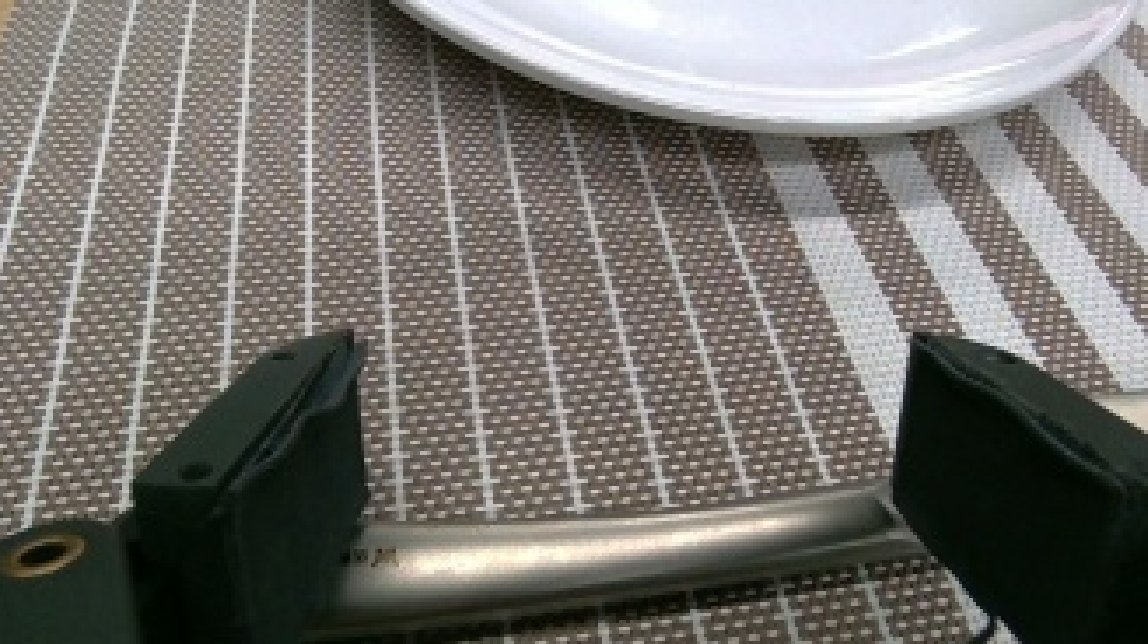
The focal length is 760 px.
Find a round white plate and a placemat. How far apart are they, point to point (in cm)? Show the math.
Round white plate: at (813, 26), depth ≈ 17.4 cm
Placemat: at (631, 288), depth ≈ 13.4 cm
Difference across the image ≈ 7.8 cm
Depth difference = 17.4 - 13.4 = 4.0 cm
Straight-line distance = √(difference across the image² + depth difference²) = √(7.8² + 4.0²) = 8.8 cm
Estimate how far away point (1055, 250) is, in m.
0.14
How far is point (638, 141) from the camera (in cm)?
15.4
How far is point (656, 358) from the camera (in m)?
0.13
